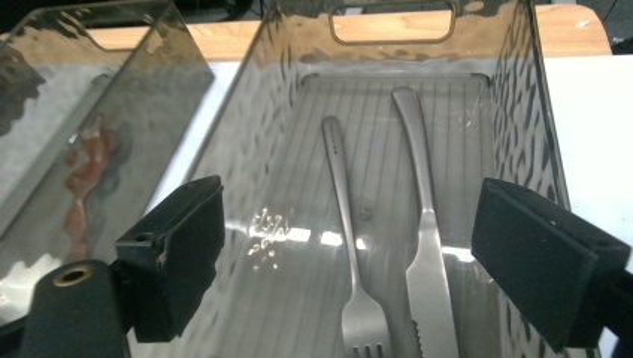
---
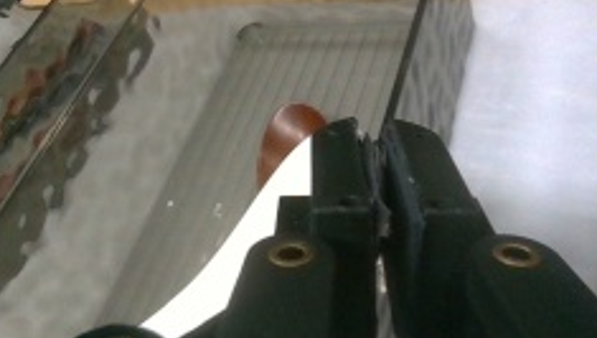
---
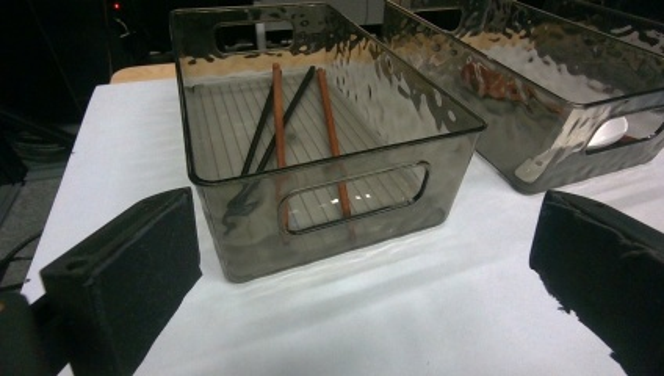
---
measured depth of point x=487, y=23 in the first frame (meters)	0.210
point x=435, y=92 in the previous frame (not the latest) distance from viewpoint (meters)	0.226
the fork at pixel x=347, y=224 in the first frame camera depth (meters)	0.199
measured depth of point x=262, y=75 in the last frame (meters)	0.382
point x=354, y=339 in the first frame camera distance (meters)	0.168
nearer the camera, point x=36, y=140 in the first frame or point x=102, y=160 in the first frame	point x=102, y=160 in the first frame
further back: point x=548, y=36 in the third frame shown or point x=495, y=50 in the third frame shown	point x=495, y=50 in the third frame shown
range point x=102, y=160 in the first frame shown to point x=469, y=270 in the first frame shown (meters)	0.228
